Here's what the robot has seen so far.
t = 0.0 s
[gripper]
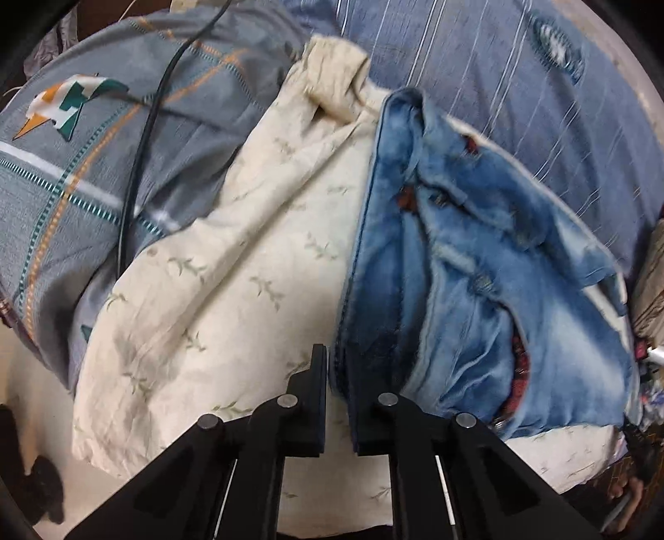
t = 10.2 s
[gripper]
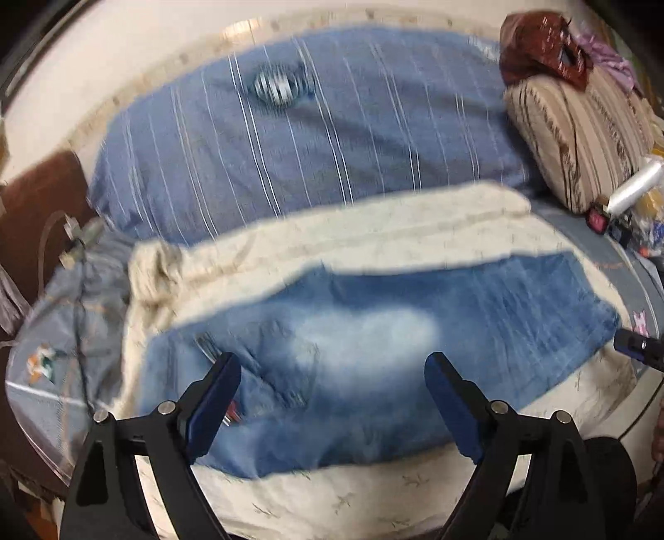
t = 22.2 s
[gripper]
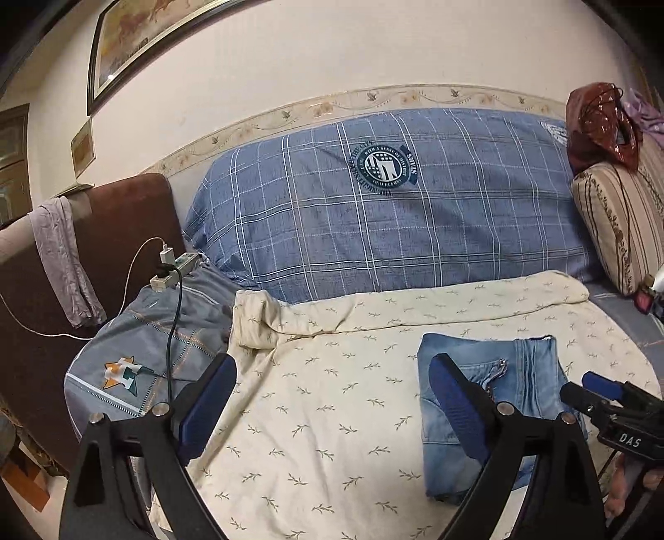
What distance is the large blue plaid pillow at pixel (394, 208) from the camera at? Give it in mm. 551 mm
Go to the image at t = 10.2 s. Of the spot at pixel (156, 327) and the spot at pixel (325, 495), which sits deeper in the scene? the spot at pixel (156, 327)
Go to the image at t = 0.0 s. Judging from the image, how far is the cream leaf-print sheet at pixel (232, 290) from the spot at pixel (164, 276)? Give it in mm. 46 mm
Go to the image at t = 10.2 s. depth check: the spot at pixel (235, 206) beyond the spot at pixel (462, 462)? yes
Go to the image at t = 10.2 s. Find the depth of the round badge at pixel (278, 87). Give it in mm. 403 mm
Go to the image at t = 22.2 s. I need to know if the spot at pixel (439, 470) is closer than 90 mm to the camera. no
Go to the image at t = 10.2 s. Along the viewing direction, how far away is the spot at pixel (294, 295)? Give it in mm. 313 mm
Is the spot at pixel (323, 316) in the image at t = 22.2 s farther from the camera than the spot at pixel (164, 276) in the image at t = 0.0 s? yes
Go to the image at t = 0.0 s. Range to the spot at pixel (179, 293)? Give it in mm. 123 mm
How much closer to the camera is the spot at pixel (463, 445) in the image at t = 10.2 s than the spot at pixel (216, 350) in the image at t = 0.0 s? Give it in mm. 74 mm
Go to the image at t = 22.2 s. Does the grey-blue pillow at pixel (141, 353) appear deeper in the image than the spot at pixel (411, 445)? yes
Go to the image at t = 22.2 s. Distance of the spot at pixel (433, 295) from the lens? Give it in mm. 538 mm
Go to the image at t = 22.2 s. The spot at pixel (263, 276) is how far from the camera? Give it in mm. 619 mm
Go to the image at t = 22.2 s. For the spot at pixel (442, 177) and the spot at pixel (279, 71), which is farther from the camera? the spot at pixel (279, 71)
